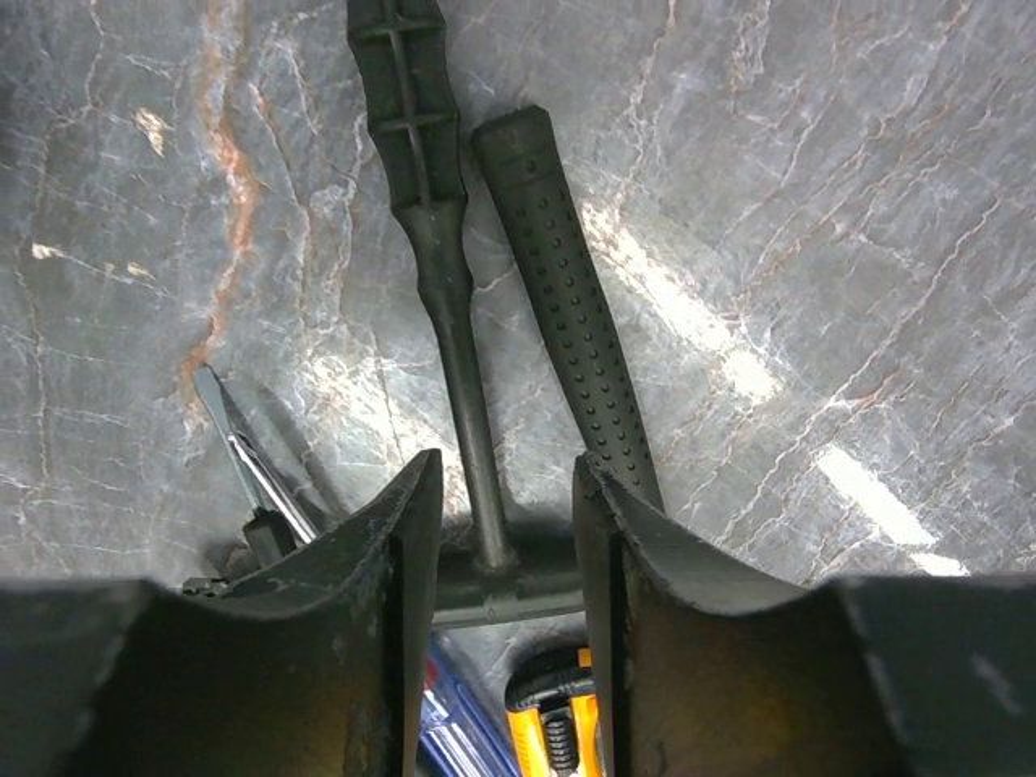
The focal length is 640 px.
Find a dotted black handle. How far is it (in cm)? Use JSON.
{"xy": [567, 324], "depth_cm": 16.8}
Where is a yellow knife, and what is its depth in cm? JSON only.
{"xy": [551, 713], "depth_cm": 22.0}
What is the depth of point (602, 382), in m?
0.17
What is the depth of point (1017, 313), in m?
0.19
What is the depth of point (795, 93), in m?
0.16
